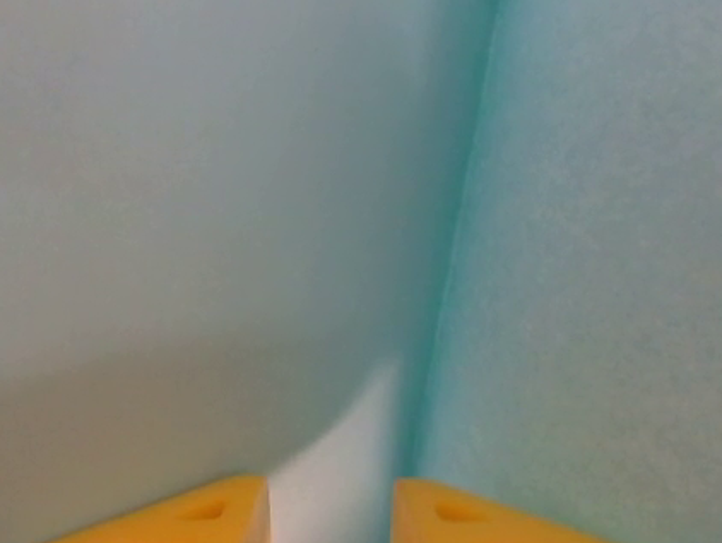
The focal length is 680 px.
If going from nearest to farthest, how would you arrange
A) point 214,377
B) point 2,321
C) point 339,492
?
1. point 2,321
2. point 214,377
3. point 339,492

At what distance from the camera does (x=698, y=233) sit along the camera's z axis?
67 millimetres

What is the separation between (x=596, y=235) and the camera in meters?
0.08

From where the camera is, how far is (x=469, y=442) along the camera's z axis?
0.10 m

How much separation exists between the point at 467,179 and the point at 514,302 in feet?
0.07

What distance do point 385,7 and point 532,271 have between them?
1.48 inches

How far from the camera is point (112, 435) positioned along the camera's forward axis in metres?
0.07

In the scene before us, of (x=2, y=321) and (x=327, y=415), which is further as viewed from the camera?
(x=327, y=415)

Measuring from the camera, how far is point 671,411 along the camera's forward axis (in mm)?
70

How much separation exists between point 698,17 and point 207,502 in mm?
75

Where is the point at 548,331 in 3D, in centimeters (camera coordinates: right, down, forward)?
(2.3, 0.7, 8.5)

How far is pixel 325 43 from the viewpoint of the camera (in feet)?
0.24

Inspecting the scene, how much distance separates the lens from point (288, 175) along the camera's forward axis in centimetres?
7.7

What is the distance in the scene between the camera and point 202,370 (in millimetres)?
76

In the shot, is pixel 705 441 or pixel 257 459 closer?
pixel 705 441

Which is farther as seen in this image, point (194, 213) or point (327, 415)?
point (327, 415)

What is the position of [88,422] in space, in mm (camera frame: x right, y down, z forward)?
(-28, 15, 66)

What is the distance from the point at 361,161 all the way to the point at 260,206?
1.7 cm

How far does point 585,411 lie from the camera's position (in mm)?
80

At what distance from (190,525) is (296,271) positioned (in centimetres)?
3.1

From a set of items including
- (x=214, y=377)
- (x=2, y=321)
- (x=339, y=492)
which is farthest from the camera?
(x=339, y=492)

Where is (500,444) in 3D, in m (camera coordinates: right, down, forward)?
(0.019, 0.024, 0.093)

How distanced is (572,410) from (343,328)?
32mm
